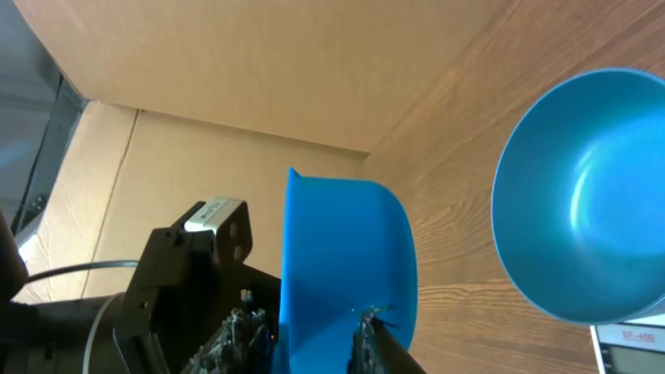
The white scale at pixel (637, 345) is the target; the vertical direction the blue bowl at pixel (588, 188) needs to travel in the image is down.
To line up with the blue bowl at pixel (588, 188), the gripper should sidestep right.
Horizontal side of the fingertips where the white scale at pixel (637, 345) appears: right
